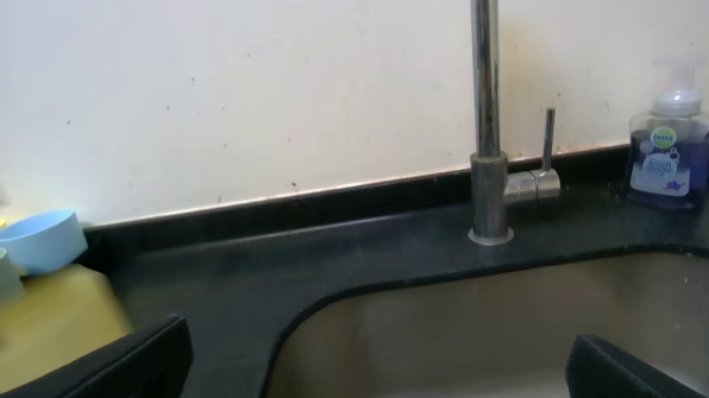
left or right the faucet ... right
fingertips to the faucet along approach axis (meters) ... 0.30
